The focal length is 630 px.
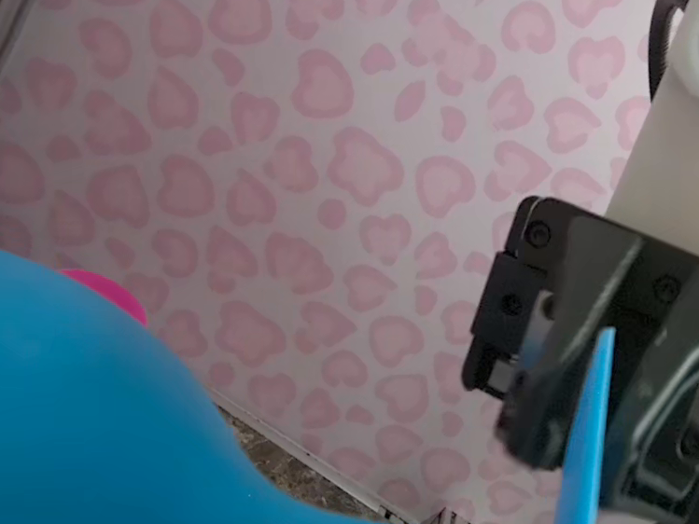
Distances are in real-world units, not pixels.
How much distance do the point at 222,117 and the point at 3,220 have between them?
0.30 meters

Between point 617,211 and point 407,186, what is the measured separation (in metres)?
0.59

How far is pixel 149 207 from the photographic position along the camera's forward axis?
85.3 cm

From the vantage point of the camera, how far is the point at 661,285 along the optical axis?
15.4 cm

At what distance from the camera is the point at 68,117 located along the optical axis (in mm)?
836

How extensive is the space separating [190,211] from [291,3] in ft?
0.86

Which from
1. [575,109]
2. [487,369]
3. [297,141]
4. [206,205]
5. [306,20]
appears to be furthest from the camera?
[206,205]

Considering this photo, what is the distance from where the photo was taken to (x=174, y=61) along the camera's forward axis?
0.78 meters

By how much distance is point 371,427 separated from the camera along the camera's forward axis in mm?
884

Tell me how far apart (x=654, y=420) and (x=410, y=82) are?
0.65 m

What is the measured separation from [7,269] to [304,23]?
656 mm

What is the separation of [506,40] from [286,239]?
0.35 metres

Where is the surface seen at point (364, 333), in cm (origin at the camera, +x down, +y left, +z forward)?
(8.7, -2.7, 84.2)

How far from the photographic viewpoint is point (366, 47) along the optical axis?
721 mm

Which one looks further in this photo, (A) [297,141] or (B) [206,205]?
(B) [206,205]

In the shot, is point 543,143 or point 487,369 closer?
point 487,369

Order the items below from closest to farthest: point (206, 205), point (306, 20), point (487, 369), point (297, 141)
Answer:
point (487, 369)
point (306, 20)
point (297, 141)
point (206, 205)

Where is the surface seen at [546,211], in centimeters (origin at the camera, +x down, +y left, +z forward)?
(-1.4, -5.8, 17.8)

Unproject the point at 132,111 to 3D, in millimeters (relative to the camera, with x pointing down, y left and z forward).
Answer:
(-159, 226, 816)

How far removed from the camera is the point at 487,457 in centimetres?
85.8

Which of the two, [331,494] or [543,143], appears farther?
[331,494]

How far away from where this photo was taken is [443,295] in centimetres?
79.7

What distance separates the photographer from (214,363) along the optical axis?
0.91 meters
